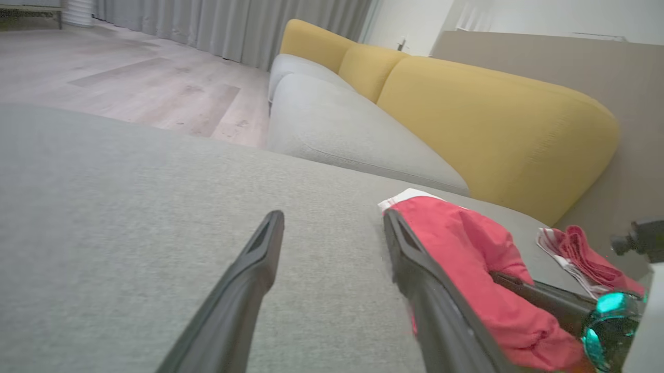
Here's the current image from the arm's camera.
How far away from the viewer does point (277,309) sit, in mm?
166 mm.
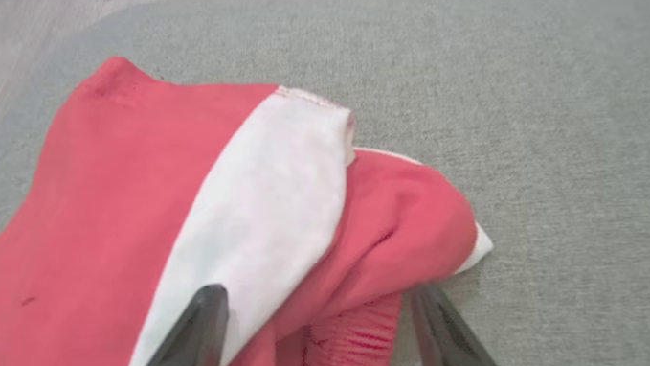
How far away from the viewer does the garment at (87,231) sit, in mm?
149 mm.
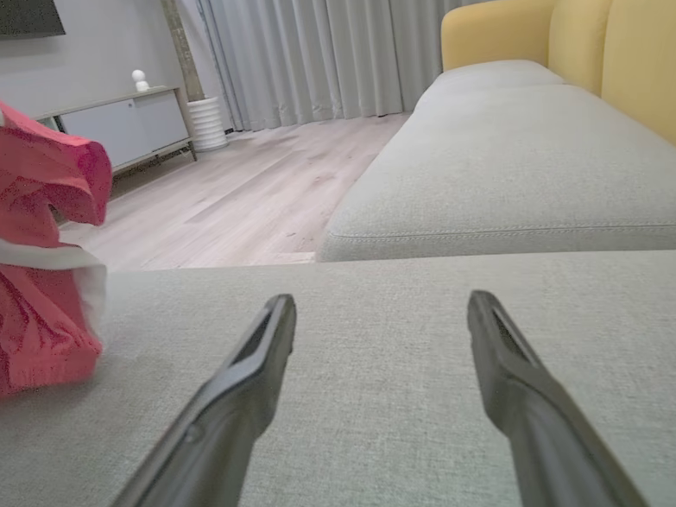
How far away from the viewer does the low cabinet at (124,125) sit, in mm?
2500 mm.
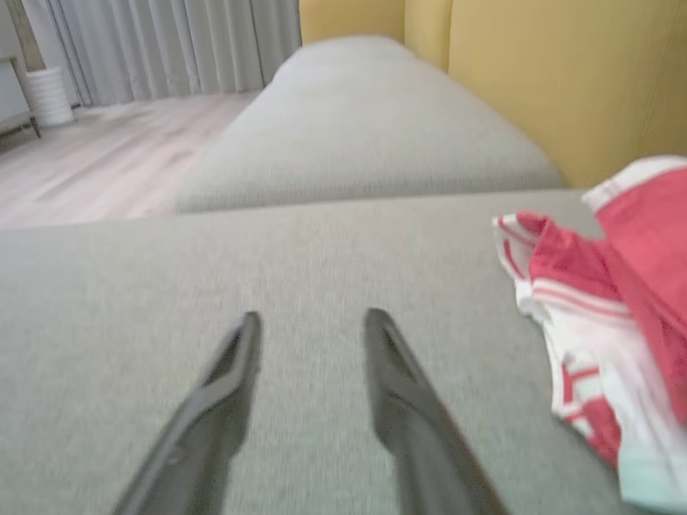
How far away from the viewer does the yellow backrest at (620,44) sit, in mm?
530 mm.
